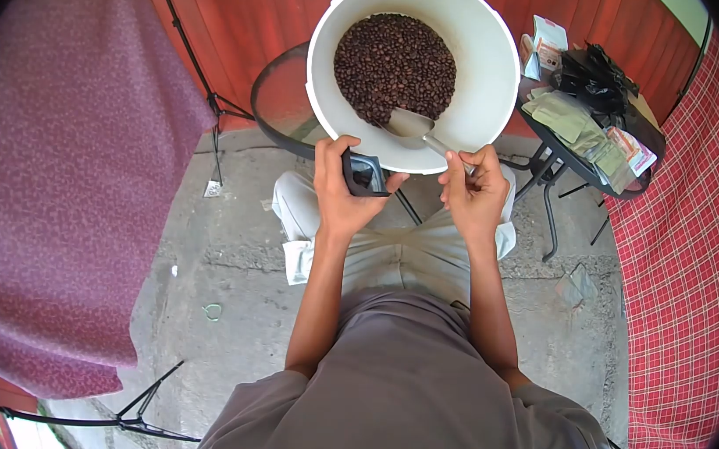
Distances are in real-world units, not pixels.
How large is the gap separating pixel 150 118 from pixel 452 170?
98.7 cm

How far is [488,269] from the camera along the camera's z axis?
297 millimetres

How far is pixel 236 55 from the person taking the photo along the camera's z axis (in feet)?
3.323

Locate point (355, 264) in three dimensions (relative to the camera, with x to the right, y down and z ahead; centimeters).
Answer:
(-0.6, 7.2, 48.0)

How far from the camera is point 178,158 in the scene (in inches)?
35.30

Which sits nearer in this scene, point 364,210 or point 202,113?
point 364,210

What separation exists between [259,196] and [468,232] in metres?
1.126

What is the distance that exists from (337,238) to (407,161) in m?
0.133

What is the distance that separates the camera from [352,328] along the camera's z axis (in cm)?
36.1

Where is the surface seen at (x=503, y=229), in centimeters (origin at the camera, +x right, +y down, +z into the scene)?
(32.1, 1.1, 53.9)

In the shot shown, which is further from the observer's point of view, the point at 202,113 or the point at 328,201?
the point at 202,113

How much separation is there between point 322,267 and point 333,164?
0.451ft

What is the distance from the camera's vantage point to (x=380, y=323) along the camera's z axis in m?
0.354

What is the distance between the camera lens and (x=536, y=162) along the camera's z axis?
0.820m

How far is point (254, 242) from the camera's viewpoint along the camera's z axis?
1140 millimetres

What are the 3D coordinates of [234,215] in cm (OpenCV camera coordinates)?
(-59.1, -4.3, 118.2)

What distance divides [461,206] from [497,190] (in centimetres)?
4.5

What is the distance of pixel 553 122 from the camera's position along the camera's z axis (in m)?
0.447

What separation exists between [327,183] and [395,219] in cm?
87.3

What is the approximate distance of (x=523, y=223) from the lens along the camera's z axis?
109.1cm
